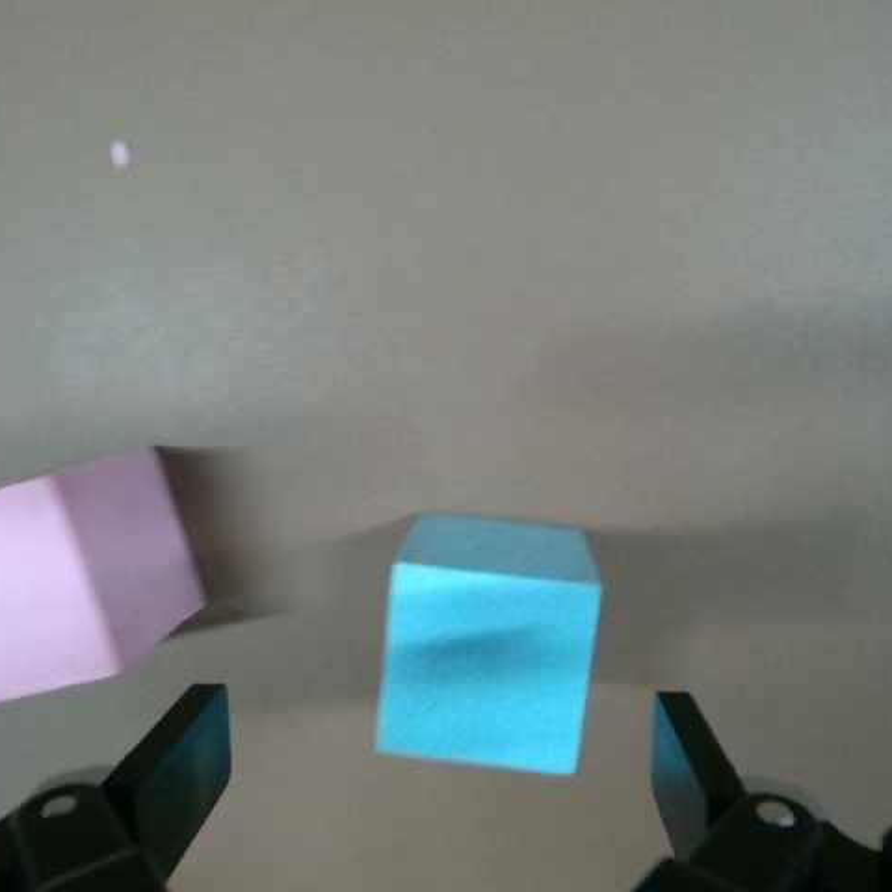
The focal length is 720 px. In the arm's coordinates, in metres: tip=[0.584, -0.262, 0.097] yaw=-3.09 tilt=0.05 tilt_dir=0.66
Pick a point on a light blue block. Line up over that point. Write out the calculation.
Light blue block: at (491, 643)
Going straight down, the gripper lands at: (458, 652)
Gap right in the image ≈ 0.010 m
Gap up in the image ≈ 0.003 m
Image right, in the arm's axes = (cos(yaw), sin(yaw)) = (cos(-3.09), sin(-3.09)) = (-0.999, -0.052)
Image up, in the arm's axes = (-sin(yaw), cos(yaw)) = (0.052, -0.999)
Move = gap right × image right + gap up × image up = 0.010 × (-0.999, -0.052) + 0.003 × (0.052, -0.999) = (-0.010, -0.004) m
Goal = tip + move = (0.584, -0.262) + (-0.010, -0.004) = (0.574, -0.266) m
Distance to move = √((-0.010)² + (-0.004)²) = 0.011 m
Lined up already (within 0.02 m)? 0.011 < 0.02, so yes
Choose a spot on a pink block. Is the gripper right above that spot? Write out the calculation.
Pink block: at (45, 577)
Going straight down, the gripper lands at: (458, 652)
Gap right in the image ≈ -0.122 m
Gap up in the image ≈ 0.022 m
Image right, in the arm's axes = (cos(yaw), sin(yaw)) = (cos(-3.09), sin(-3.09)) = (-0.999, -0.052)
Image up, in the arm's axes = (-sin(yaw), cos(yaw)) = (0.052, -0.999)
Move = gap right × image right + gap up × image up = -0.122 × (-0.999, -0.052) + 0.022 × (0.052, -0.999) = (0.123, -0.016) m
Goal = tip + move = (0.584, -0.262) + (0.123, -0.016) = (0.707, -0.278) m
Distance to move = √(0.123² + (-0.016)²) = 0.124 m
Lined up (within 0.02 m)? 0.124 ≥ 0.02, so no
